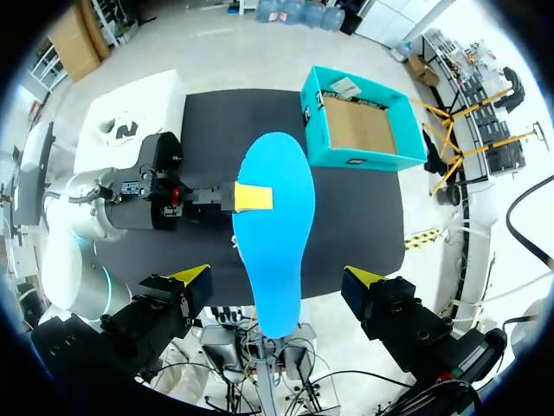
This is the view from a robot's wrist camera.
(1) Tell me the distance from the viewpoint to the point at (135, 283).
A. 222 mm
B. 435 mm
C. 1673 mm
D. 853 mm
Solution: B.
(2) Tell me the distance from the viewpoint to the point at (315, 113).
A. 248 mm
B. 456 mm
C. 135 mm
D. 838 mm
Solution: B.
(3) Tell me the distance from the viewpoint to the point at (260, 116).
A. 545 mm
B. 270 mm
Solution: A.
(4) Tell me the distance from the viewpoint to the point at (344, 352).
A. 4768 mm
B. 2490 mm
C. 679 mm
D. 1301 mm
Solution: D.
(5) Tell me the distance from the viewpoint to the point at (342, 234).
A. 3941 mm
B. 2049 mm
C. 554 mm
D. 1065 mm
Solution: C.
